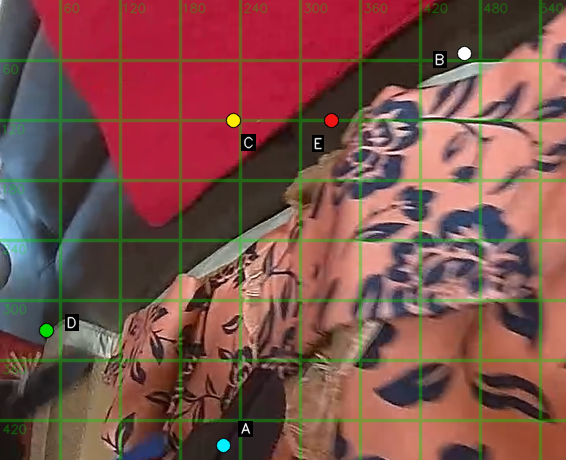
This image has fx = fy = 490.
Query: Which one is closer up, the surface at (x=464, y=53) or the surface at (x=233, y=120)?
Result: the surface at (x=464, y=53)
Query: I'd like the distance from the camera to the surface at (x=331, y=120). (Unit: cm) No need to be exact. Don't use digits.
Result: thirty-nine centimetres
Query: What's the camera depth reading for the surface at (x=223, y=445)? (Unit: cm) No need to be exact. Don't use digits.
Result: nine centimetres
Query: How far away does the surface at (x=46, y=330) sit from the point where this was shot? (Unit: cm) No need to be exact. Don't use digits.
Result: one hundred eight centimetres
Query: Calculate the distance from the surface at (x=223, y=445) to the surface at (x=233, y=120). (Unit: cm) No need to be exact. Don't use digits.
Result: thirty-eight centimetres
